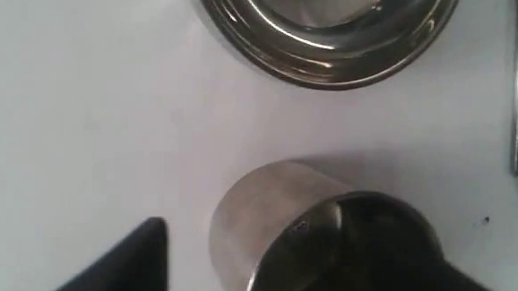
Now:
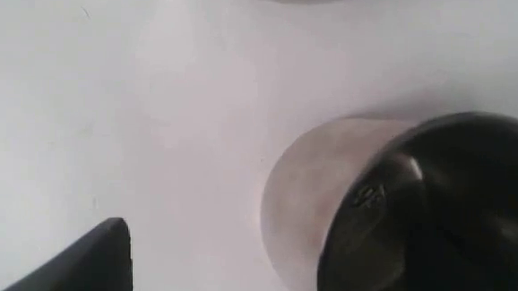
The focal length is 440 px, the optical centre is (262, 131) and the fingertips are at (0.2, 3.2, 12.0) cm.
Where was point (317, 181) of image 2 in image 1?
[264, 211]
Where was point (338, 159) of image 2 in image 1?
[285, 199]
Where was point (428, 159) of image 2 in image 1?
[349, 215]
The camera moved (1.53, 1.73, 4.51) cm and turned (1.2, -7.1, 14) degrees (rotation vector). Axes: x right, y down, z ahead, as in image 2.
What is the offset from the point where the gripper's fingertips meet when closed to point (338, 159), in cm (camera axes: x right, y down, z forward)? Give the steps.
Same point in image 1: (285, 199)
Lens distortion: small
Corrected for the turn = (285, 199) rotated by (-1.2, 7.1, -14) degrees = (357, 195)
Shift in y = 195 - 159 = 36 px
Pixels from centre = 195 - 131 = 64 px
Depth = (focal length · move down - pixels from centre · move ahead) / shift = (440 · 1.73 - 64 · 4.51) / 36 = (761.2 - 288.64) / 36 = 472.56 / 36 = 13.1 cm
Right of the camera = (x - centre x) · depth / focal length = (338 - 262) · 13.1 / 440 = 2.3 cm
Down from the camera = (y - centre y) · depth / focal length = (159 - 131) · 13.1 / 440 = 0.8 cm
Offset = (right, down, depth) - fingertips = (2.3, 0.8, 13.1) - (0.2, 3.2, 12.0) = (2.1, -2.4, 1.1) cm
Between the fingers? no
